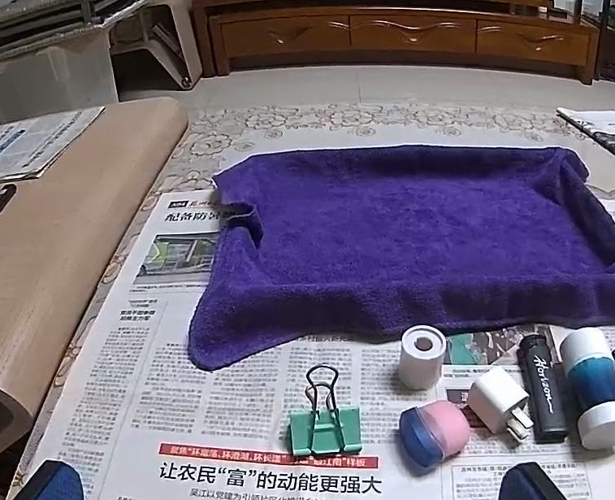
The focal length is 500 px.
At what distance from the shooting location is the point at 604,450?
0.26 metres

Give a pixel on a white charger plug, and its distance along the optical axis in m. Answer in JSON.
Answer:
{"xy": [500, 402], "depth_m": 0.265}

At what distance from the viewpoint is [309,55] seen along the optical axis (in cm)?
215.1

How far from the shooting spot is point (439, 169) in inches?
19.61

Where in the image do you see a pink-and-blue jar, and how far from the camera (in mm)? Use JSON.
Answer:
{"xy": [431, 437], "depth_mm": 258}

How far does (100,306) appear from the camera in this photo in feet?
1.29

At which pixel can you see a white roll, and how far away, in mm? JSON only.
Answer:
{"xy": [420, 356], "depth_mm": 294}

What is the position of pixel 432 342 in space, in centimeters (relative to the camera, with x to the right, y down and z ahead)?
(7.9, 5.7, 30.3)

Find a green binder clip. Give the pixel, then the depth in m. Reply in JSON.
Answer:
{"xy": [323, 422], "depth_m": 0.276}

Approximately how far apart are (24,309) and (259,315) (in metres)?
0.18

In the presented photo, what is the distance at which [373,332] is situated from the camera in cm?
33.8

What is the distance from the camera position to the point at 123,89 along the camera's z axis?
7.246ft

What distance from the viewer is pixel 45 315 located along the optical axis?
1.128 feet

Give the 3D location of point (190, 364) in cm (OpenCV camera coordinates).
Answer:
(-8.2, 7.9, 33.6)

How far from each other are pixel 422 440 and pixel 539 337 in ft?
0.42

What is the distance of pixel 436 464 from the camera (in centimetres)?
26.4

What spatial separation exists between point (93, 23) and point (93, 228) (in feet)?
3.41

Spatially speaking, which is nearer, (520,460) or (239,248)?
(520,460)

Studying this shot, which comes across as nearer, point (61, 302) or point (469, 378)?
point (469, 378)

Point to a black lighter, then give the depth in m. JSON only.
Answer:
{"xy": [541, 389], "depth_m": 0.287}

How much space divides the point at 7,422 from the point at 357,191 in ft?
1.25

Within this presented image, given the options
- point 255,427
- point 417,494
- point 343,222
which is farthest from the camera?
point 343,222
